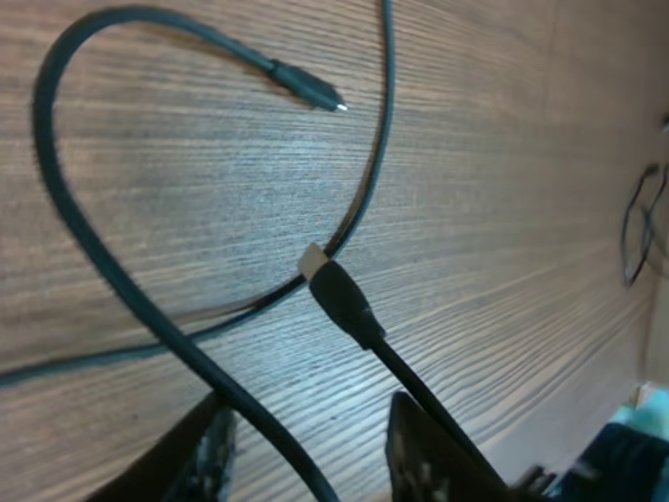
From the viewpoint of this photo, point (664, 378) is 735 mm away.
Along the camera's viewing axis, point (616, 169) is 479 mm out.
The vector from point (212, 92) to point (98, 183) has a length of 51 mm.
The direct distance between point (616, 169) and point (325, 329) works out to 414 mm.
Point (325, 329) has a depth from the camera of 220 mm.
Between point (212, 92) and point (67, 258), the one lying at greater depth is point (212, 92).
